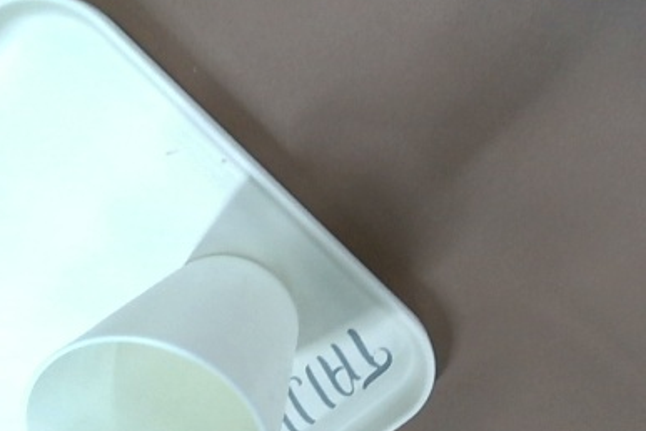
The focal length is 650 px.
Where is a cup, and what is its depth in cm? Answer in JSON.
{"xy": [116, 406], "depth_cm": 21.8}
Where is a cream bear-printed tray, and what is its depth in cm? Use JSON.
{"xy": [49, 177], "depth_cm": 25.1}
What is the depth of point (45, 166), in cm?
25.0
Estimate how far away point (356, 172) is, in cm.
24.6
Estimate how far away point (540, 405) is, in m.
0.28
